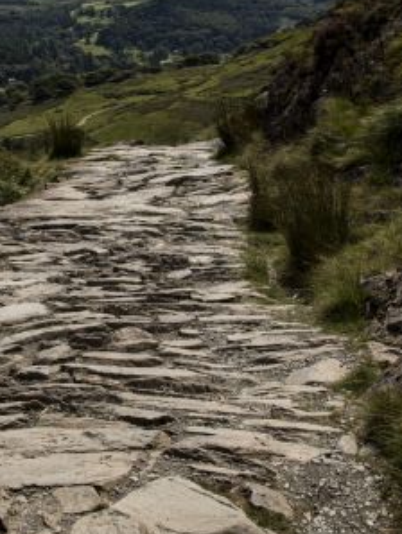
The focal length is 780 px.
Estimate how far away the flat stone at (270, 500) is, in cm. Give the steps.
Edge pixels: (247, 492), (294, 512)
Physical size ~ 30.9 cm
Size in pixels = sqrt((294 - 247)**2 + (512 - 492)**2) = 51 px
Depth = focal length * physical size / size in pixels = 780 * 30.9 / 51 = 472.6 cm
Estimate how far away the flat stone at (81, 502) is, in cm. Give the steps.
Edge pixels: (54, 500), (103, 496)
Physical size ~ 30.0 cm
Size in pixels = sqrt((103 - 54)**2 + (500 - 496)**2) = 49 px
Depth = focal length * physical size / size in pixels = 780 * 30.0 / 49 = 477.6 cm
